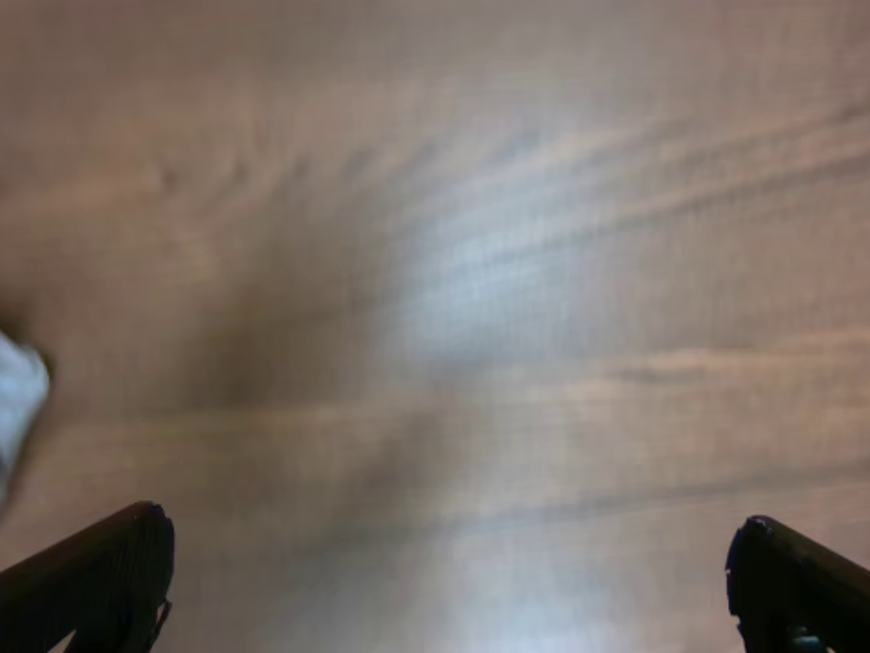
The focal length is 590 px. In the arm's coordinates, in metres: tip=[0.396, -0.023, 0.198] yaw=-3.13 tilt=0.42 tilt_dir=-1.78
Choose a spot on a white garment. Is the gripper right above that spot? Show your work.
White garment: at (4, 381)
Going straight down, the gripper lands at: (413, 375)
Gap right in the image ≈ -0.178 m
Gap up in the image ≈ 0.001 m
Image right, in the arm's axes = (cos(yaw), sin(yaw)) = (cos(-3.13), sin(-3.13)) = (-1.000, -0.012)
Image up, in the arm's axes = (-sin(yaw), cos(yaw)) = (0.012, -1.000)
Move = gap right * image right + gap up * image up = -0.178 * (-1.000, -0.012) + 0.001 * (0.012, -1.000) = (0.178, 0.001) m
New position = tip + move = (0.396, -0.023) + (0.178, 0.001) = (0.574, -0.022) m
Distance to move = sqrt(0.178^2 + 0.001^2) = 0.178 m
Lined up (within 0.02 m)? 0.178 >= 0.02, so no
